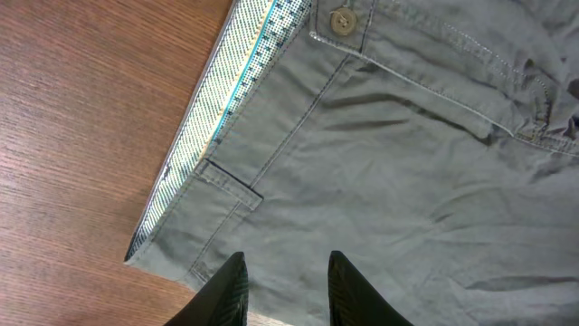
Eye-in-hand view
If you measured straight from the point at x=33, y=121 to the point at x=163, y=156 with a ruler, what would you get? Tell me briefly.
Answer: Straight line: 7.1 cm.
Which one's further back, the point at x=543, y=119 or the point at x=163, y=156? Answer in a sentence.
Answer: The point at x=543, y=119 sits farther back.
Let me know the depth of the point at x=33, y=121. Answer in a sentence.
Answer: The camera is 16.5 cm from the point at x=33, y=121.
Tell me the distance between the point at x=266, y=145 and the point at x=544, y=79. Tell me briefly.
Answer: roughly 22.5 cm
dist the point at x=34, y=66 to the point at x=543, y=119? Tell me briefly.
Answer: roughly 35.7 cm
How far away from the viewer does the point at x=266, y=145 sit? Tell me briefly.
Answer: Roughly 19.8 cm from the viewpoint.
Tell me the distance between the camera and the point at x=544, y=79. Tell me briefly.
Answer: Looks like 22.9 cm.
What's the depth to the point at x=34, y=66? Tell me briefly.
Answer: About 15.7 cm.
